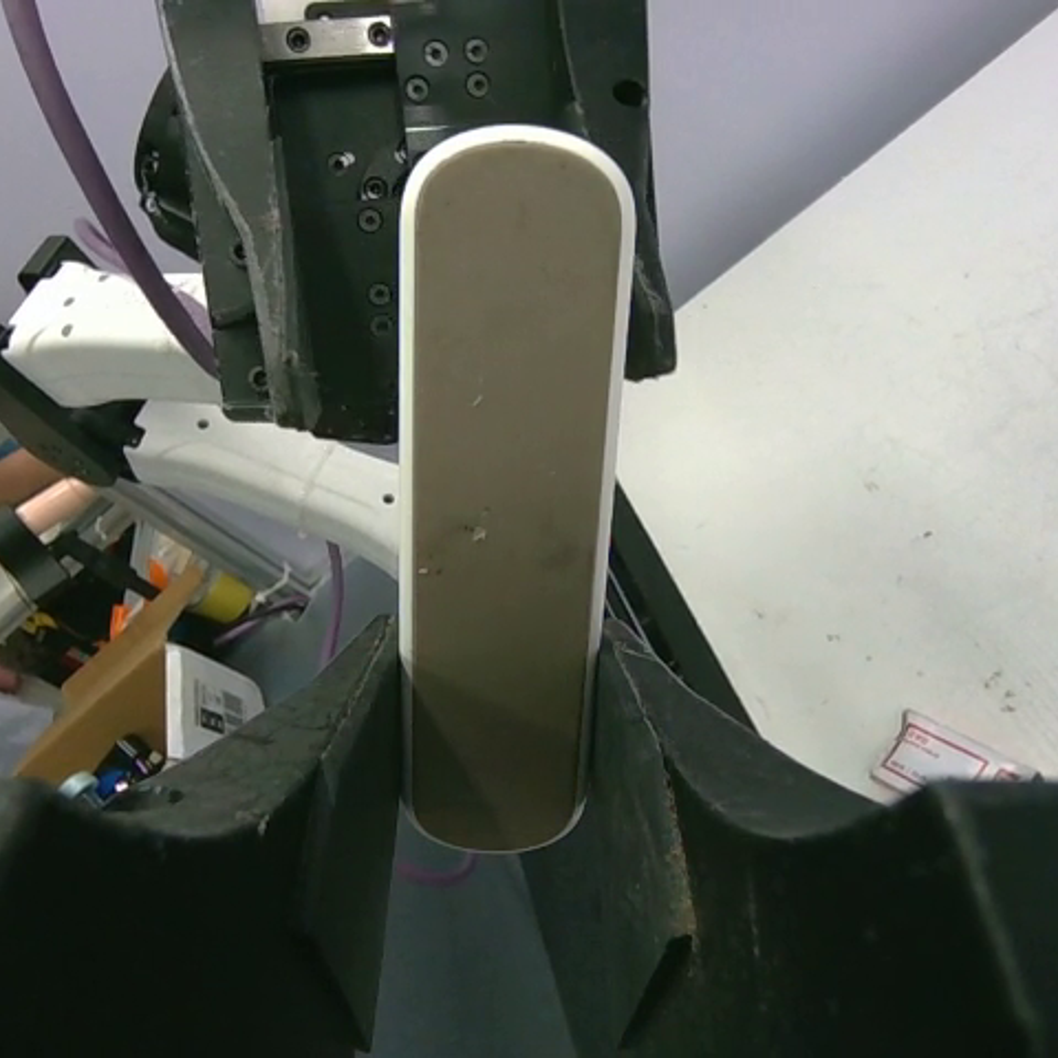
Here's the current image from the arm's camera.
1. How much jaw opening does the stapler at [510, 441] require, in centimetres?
Around 2.8 centimetres
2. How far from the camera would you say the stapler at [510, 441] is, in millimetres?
Around 112 millimetres
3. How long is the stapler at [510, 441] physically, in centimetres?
Around 10.1 centimetres
